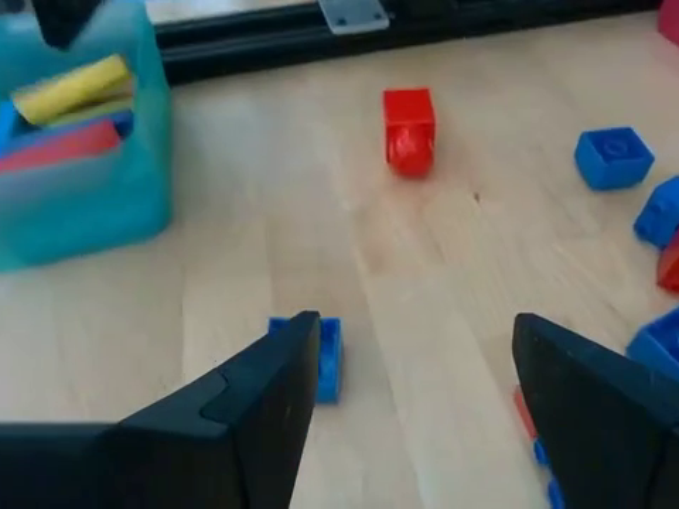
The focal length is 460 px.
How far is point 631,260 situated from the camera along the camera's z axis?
23.3 cm

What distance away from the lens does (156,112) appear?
0.29 meters

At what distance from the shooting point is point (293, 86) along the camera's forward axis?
0.37 meters

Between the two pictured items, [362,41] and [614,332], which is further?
[362,41]

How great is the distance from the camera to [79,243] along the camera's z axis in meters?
0.27

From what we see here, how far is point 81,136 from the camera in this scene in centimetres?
27.4

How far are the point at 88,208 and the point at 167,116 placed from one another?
0.11m

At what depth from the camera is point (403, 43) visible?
392 millimetres

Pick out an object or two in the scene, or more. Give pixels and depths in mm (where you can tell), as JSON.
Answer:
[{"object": "small blue brick", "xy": [326, 355]}, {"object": "lone red brick", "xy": [406, 129], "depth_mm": 277}]

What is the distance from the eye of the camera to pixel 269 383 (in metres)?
0.07

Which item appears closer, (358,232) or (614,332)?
(614,332)

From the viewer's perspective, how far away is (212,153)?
1.065ft

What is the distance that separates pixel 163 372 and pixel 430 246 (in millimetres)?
150

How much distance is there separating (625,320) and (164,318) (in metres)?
0.23

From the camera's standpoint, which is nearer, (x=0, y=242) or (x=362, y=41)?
(x=0, y=242)

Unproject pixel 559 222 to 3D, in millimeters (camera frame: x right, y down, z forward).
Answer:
(127, -18, 255)

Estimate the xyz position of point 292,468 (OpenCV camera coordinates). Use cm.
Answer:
(-0.8, 3.9, 8.4)

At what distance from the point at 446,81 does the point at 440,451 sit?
282 millimetres
